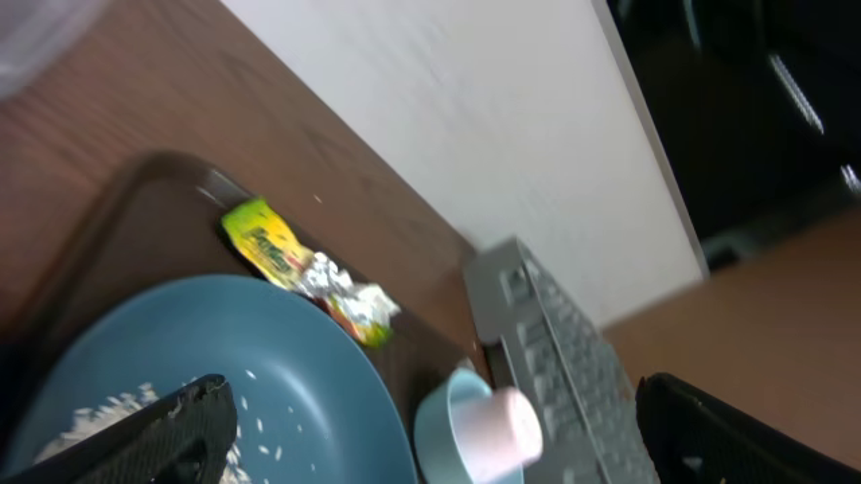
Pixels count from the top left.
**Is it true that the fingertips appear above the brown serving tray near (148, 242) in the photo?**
No.

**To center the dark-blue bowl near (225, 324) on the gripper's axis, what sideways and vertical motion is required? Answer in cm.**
You'd move 11.7 cm left and 7.8 cm down.

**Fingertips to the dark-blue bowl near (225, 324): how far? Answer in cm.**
Looks like 19.2 cm.

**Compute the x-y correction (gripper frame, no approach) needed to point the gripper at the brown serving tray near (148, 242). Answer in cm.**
It's 16.6 cm left and 3.9 cm down.

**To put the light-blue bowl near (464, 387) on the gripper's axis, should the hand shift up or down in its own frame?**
You'd move down.

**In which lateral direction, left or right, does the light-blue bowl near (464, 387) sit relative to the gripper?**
right

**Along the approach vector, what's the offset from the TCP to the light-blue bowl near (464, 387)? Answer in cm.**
23.7 cm from the fingertips.

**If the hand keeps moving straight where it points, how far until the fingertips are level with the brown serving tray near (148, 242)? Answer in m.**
The brown serving tray near (148, 242): 0.156 m.

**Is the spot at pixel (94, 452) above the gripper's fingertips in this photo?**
No.

